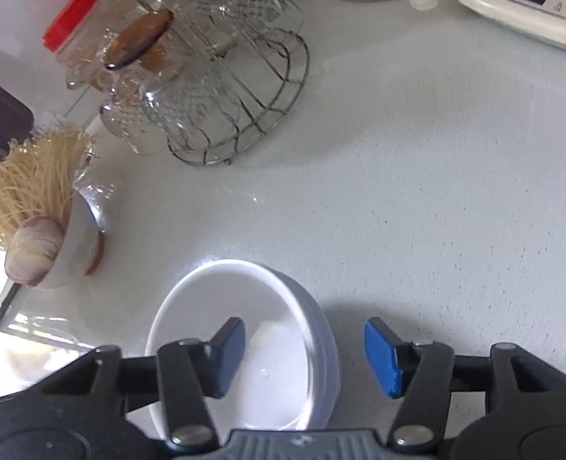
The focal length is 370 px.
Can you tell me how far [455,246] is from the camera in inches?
7.99

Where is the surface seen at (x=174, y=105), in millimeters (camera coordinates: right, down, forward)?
(-82, -93, 263)

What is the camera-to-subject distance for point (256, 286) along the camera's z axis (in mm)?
181

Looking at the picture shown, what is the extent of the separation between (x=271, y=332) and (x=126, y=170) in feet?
1.02

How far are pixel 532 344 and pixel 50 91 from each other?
2.063 feet

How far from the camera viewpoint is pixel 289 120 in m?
0.31

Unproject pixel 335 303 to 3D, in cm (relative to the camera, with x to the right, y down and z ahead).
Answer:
(3.2, 4.6, 22.9)

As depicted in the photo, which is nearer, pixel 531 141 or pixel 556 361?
pixel 556 361

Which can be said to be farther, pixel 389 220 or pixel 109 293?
pixel 109 293

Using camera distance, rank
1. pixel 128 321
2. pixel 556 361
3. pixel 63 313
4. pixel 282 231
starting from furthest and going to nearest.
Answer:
pixel 63 313, pixel 128 321, pixel 282 231, pixel 556 361

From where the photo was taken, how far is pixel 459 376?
0.277 feet

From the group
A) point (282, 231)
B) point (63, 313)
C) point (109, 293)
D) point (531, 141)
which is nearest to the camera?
point (531, 141)

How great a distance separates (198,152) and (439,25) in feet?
0.81

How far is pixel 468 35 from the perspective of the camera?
0.811 ft

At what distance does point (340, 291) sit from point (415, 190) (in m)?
0.08

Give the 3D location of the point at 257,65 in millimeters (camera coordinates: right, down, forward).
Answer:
(-27, -164, 351)

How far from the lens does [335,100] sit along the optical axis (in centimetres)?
29.0

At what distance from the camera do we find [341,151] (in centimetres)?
26.9

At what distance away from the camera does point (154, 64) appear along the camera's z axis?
0.791 ft

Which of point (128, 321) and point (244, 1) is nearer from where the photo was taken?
point (244, 1)

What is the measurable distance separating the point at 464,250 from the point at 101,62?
0.982 ft

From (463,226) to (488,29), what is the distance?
17.4 centimetres

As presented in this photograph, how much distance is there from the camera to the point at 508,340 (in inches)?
6.63
